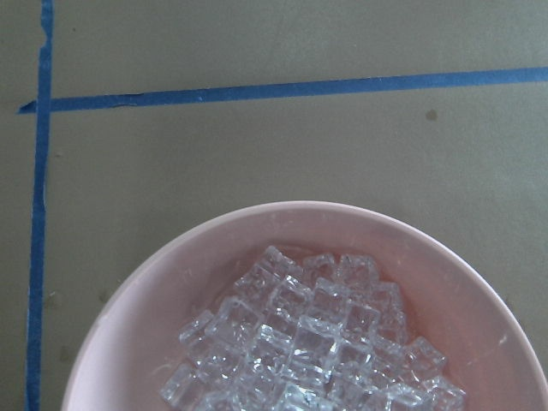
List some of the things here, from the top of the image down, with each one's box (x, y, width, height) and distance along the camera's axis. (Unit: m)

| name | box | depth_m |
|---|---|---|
| pink bowl | [63, 201, 485, 210] | 0.196 |
| clear plastic ice cube | [302, 253, 35, 35] | 0.227 |
| clear plastic ice cube | [335, 254, 44, 36] | 0.224 |
| clear plastic ice cube | [234, 265, 47, 46] | 0.225 |
| clear plastic ice cube | [267, 276, 45, 45] | 0.221 |
| clear plastic ice cube | [307, 277, 42, 49] | 0.218 |
| clear plastic ice cube | [205, 297, 57, 51] | 0.221 |
| clear plastic ice cube | [342, 302, 38, 41] | 0.217 |
| clear plastic ice cube | [179, 310, 34, 56] | 0.224 |
| clear plastic ice cube | [377, 310, 31, 35] | 0.221 |
| clear plastic ice cube | [284, 316, 53, 71] | 0.210 |
| clear plastic ice cube | [246, 325, 46, 50] | 0.213 |
| clear plastic ice cube | [402, 337, 45, 48] | 0.218 |
| clear plastic ice cube | [333, 340, 41, 43] | 0.210 |
| clear plastic ice cube | [197, 342, 46, 44] | 0.218 |
| clear plastic ice cube | [160, 363, 46, 48] | 0.222 |
| clear plastic ice cube | [328, 374, 50, 36] | 0.207 |

